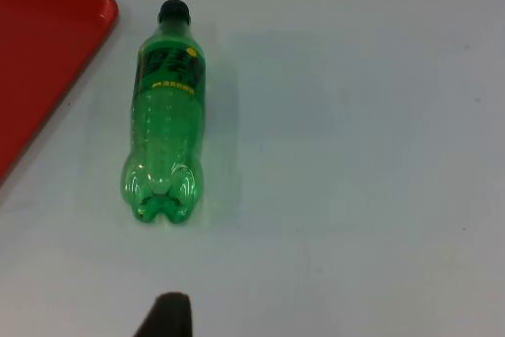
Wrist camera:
If this photo were rotated 90 degrees counterclockwise, would the green bottle seen at (162, 176) end up nearer the bottom or top? bottom
To hide the part of the red tray seen at (3, 30), which half of the photo should you cover, the left or right? left
If the robot shifts sideways to the camera's left, does it go away from or toward the red tray seen at (3, 30)? toward
